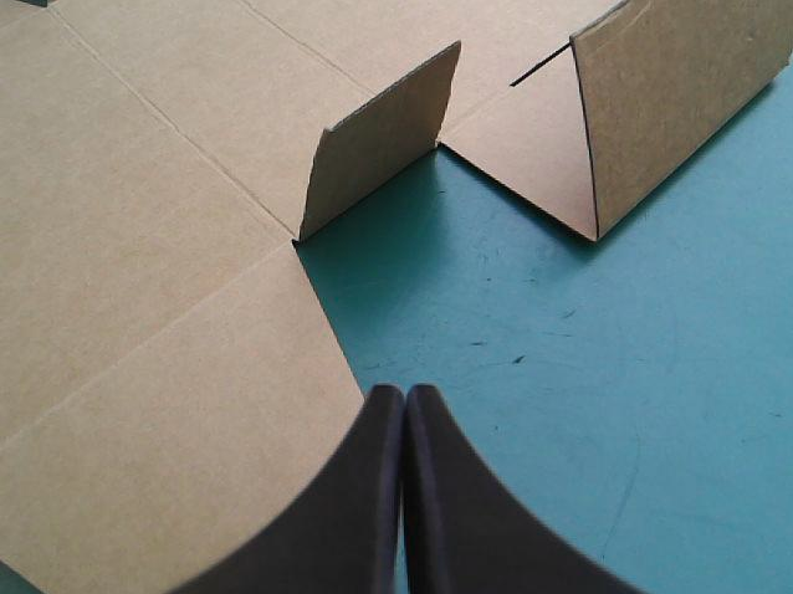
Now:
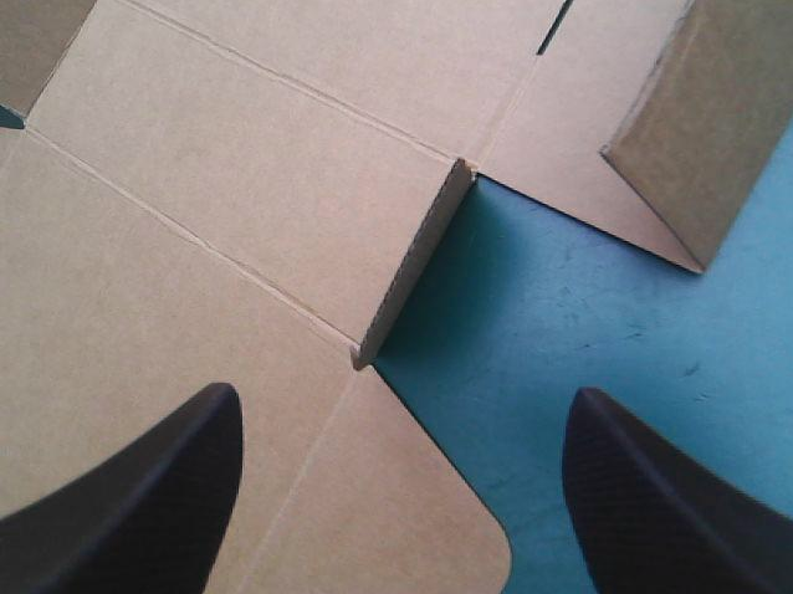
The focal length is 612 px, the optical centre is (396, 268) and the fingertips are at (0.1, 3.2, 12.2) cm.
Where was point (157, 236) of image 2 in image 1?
[131, 111]
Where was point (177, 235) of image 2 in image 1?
[151, 115]
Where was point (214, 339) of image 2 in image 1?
[146, 197]
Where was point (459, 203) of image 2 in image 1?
[416, 157]
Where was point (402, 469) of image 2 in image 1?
[287, 333]
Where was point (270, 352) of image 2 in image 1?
[198, 218]
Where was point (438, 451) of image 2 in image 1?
[327, 327]
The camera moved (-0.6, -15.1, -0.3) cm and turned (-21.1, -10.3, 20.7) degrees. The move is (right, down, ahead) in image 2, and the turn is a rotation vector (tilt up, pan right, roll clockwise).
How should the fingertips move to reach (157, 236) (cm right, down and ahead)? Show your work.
In image 1: (131, 111)
Lens distortion: small
Corrected for the turn = (131, 111) rotated by (21.1, 10.3, -20.7) degrees = (142, -39)
Shift in y = -39 − 236 = -275 px
Pixels from centre = -39 − 268 = -307 px
Depth = (focal length × move down − pixels from centre × move ahead) ÷ shift = (612 × (-15.1) − (-307) × (-0.3)) ÷ (-275) = (-9241.2 − 92.1) ÷ (-275) = -9333.3 ÷ (-275) = 33.9 cm
Right of the camera ≈ -13.1 cm
Down from the camera ≈ -1.7 cm
Offset = (right, down, depth) − fingertips = (-13.1, -1.7, 33.9) − (0.1, 3.2, 12.2) = (-13.2, -4.9, 21.7) cm
If I closed now, would that point be between the fingertips? no
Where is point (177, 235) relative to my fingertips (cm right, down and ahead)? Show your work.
In image 1: (151, 115)
Lens distortion: small
Corrected for the turn = (151, 115) rotated by (21.1, 10.3, -20.7) degrees = (162, -44)
Shift in y = -44 − 235 = -279 px
Pixels from centre = -44 − 268 = -312 px
Depth = (focal length × move down − pixels from centre × move ahead) ÷ shift = (612 × (-15.1) − (-312) × (-0.3)) ÷ (-279) = (-9241.2 − 93.6) ÷ (-279) = -9334.8 ÷ (-279) = 33.5 cm
Right of the camera = (x − centre x) × depth ÷ focal length = (177 − 396) × 33.5 ÷ 612 = -12.0 cm
Down from the camera = (y − centre y) × depth ÷ focal length = (235 − 268) × 33.5 ÷ 612 = -1.8 cm
Offset = (right, down, depth) − fingertips = (-12.0, -1.8, 33.5) − (0.1, 3.2, 12.2) = (-12.1, -5.0, 21.3) cm
If I closed now, would that point be between the fingertips? no
